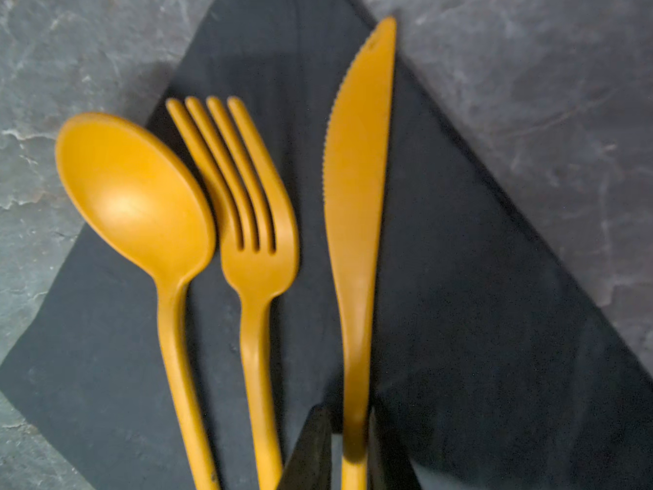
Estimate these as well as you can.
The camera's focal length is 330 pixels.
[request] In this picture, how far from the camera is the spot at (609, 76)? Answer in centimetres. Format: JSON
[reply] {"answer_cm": 5.7}
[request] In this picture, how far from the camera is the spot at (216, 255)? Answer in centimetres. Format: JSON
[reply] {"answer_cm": 9.6}
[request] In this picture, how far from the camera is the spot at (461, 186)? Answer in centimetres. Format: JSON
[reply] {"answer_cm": 7.0}
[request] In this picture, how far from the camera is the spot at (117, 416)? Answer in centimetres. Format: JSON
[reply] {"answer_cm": 13.6}
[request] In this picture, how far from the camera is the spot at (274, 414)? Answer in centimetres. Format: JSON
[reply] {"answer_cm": 10.7}
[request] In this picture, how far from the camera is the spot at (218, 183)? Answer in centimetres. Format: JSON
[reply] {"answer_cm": 8.4}
